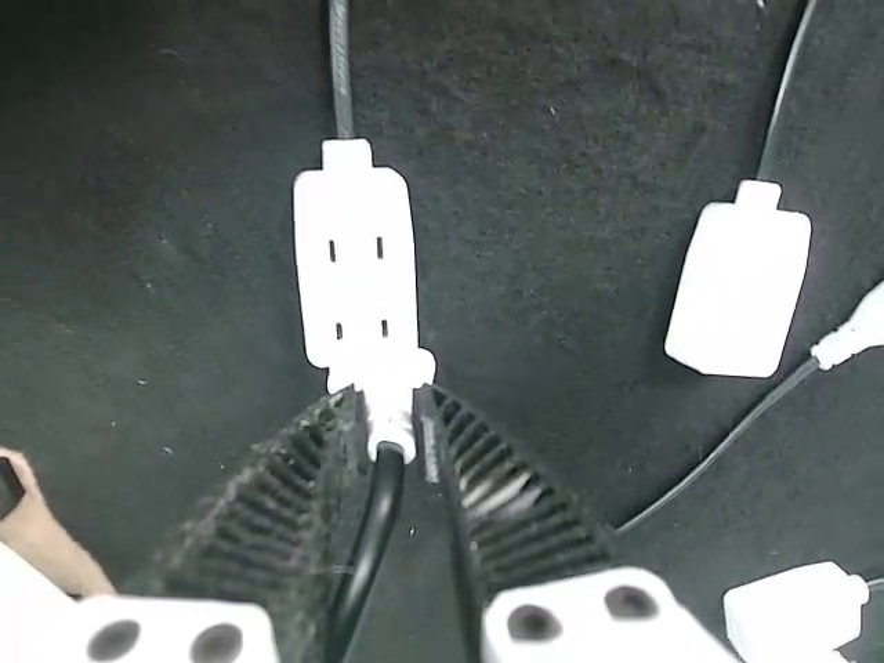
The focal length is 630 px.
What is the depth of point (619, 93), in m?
0.176
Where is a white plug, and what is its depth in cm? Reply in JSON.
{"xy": [743, 268], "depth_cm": 18.4}
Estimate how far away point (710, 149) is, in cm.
18.8
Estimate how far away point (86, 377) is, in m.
0.172
